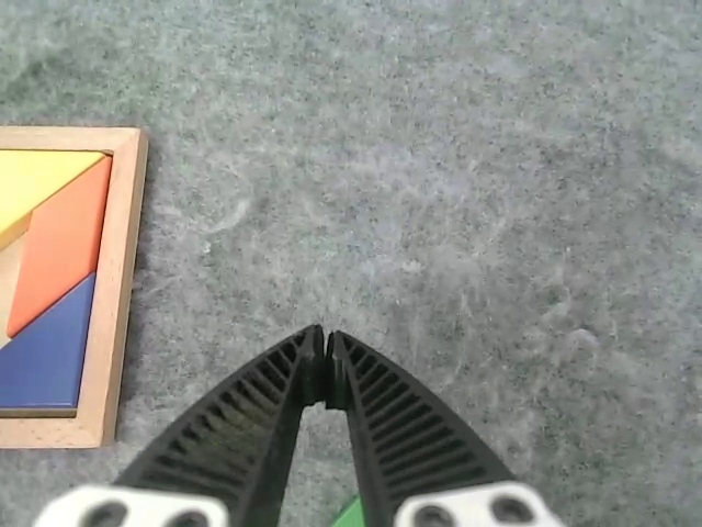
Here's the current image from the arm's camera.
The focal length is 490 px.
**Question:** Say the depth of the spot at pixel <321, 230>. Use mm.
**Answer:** ~203 mm

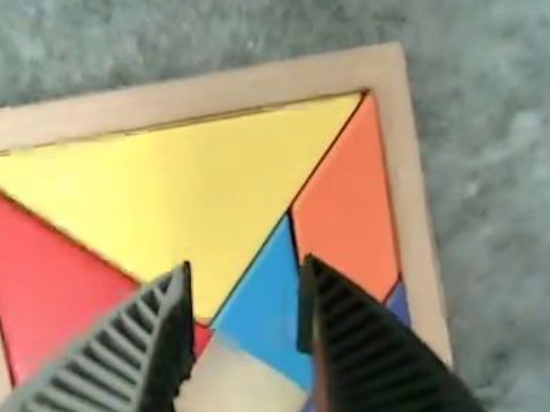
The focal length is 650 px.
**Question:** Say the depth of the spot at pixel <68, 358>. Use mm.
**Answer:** ~99 mm

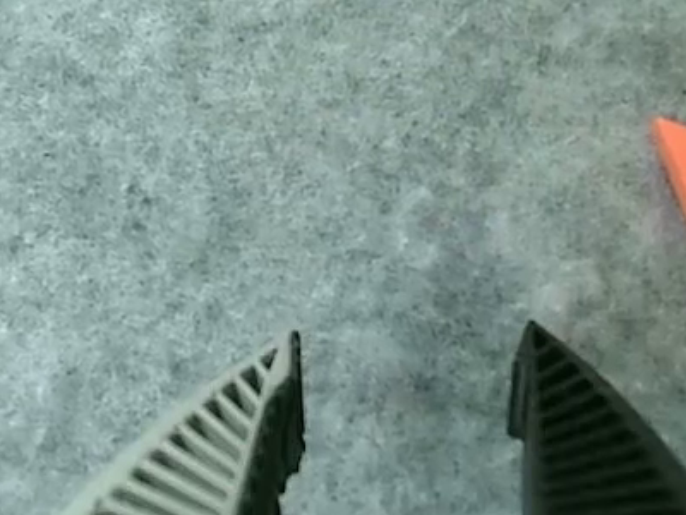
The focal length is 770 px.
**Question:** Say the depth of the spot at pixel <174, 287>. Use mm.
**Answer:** ~180 mm

